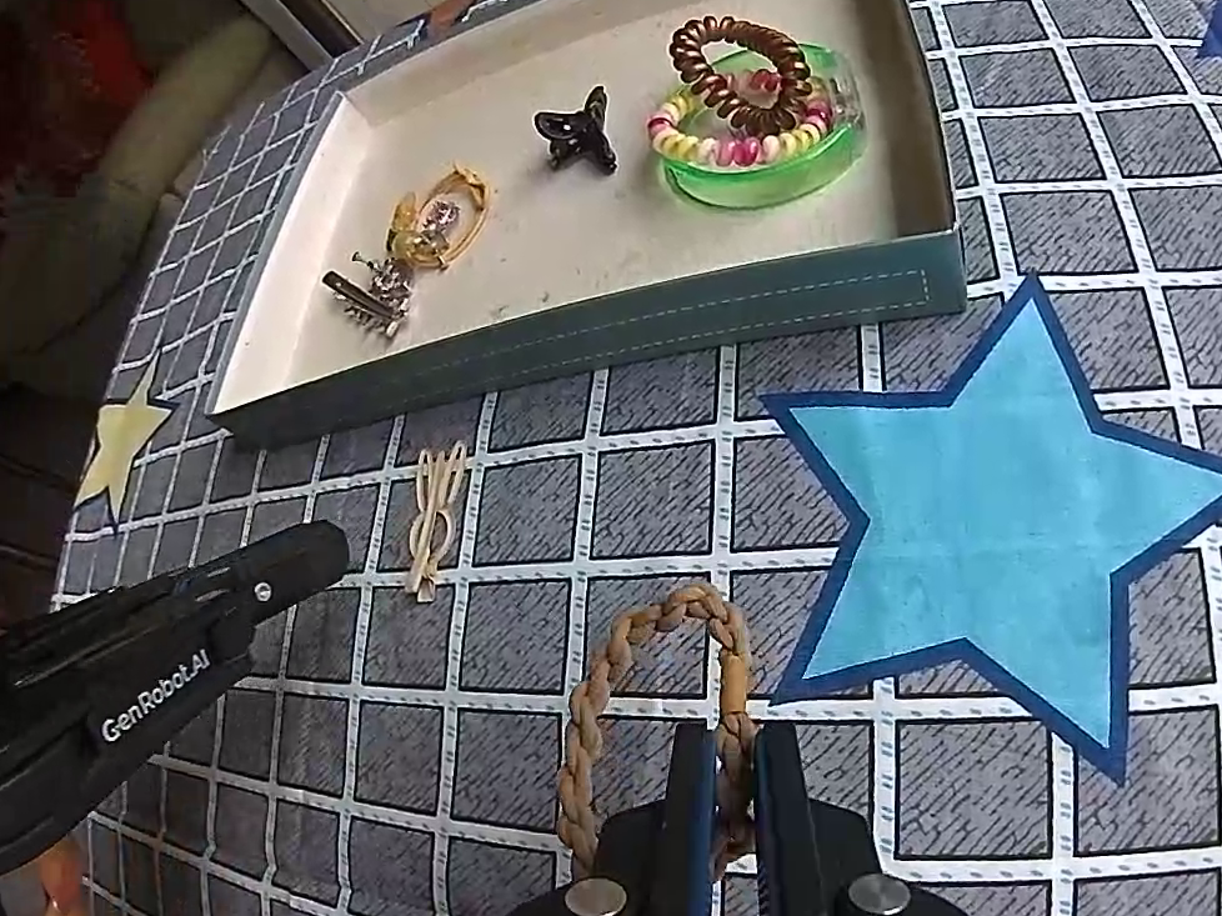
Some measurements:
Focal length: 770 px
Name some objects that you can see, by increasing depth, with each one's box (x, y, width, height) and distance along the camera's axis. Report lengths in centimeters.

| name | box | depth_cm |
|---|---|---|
| colorful beaded bracelet | [647, 69, 189, 100] | 21.1 |
| brown spiral hair tie | [670, 15, 141, 121] | 21.9 |
| silver hair clip | [322, 255, 89, 85] | 28.0 |

